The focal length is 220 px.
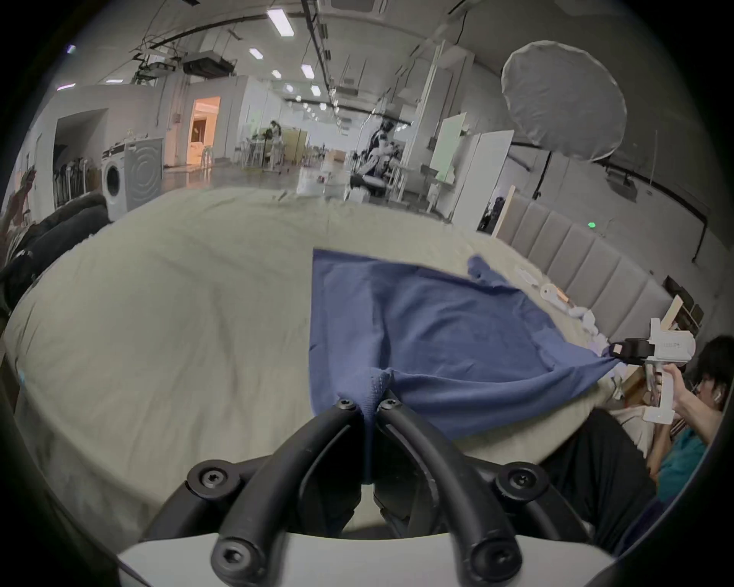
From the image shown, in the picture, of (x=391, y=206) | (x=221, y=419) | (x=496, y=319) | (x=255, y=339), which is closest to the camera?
(x=221, y=419)

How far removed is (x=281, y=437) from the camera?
6.28 inches

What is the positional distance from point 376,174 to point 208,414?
461.5 centimetres

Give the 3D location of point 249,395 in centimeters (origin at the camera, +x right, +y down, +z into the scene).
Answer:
(-11.7, 10.1, 18.2)

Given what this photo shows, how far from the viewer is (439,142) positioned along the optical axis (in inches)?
144.74

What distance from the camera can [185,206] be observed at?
1.804ft

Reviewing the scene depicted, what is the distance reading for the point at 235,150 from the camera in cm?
466.0

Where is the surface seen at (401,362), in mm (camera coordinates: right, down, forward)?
(44, 87, 265)

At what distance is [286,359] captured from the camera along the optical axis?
0.230 meters

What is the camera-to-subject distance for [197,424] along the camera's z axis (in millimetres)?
137

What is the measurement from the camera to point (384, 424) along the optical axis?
0.079 meters

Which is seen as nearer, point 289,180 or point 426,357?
point 426,357

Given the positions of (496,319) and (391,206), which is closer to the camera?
(496,319)

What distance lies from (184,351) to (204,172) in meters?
5.868

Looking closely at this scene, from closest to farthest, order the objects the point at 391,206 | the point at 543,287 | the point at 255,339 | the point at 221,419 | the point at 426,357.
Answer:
1. the point at 221,419
2. the point at 255,339
3. the point at 426,357
4. the point at 543,287
5. the point at 391,206

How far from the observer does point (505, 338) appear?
0.370 m

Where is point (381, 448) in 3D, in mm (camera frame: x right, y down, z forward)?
(6, 67, 80)

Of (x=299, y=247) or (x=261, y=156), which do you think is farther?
(x=261, y=156)

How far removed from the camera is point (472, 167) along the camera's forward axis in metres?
2.902

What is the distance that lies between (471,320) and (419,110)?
661.4 centimetres

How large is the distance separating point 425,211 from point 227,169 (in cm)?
492.0

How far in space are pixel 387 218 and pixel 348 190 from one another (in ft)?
11.369

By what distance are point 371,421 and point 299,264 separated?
362mm
